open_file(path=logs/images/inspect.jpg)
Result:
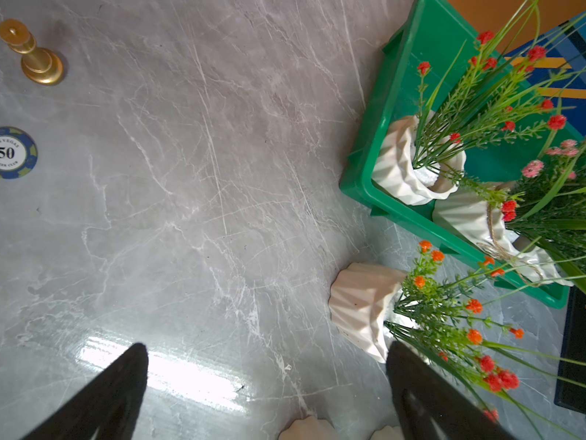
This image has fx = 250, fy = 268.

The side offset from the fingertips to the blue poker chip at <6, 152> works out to 22 cm left.
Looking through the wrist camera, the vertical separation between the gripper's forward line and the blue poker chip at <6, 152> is 4 cm up.
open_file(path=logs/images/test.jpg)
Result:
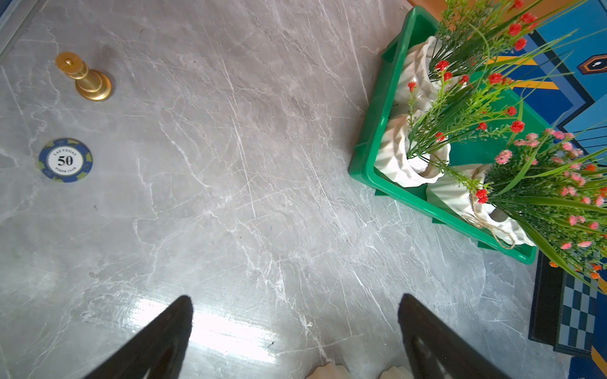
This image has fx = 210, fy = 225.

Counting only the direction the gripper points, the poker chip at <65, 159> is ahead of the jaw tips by 14 cm.
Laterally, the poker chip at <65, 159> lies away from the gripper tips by 23 cm left.
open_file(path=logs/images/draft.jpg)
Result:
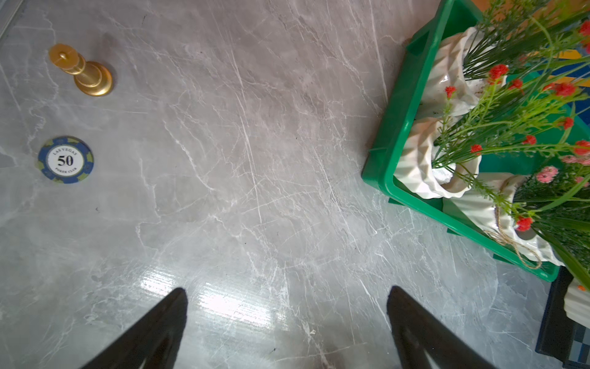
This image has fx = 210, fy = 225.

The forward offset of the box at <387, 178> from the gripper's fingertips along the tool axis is 14 cm.
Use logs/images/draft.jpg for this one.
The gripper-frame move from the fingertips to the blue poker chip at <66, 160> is 21 cm left, 2 cm up and 12 cm forward.
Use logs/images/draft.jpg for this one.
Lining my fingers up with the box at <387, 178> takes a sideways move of 11 cm right.
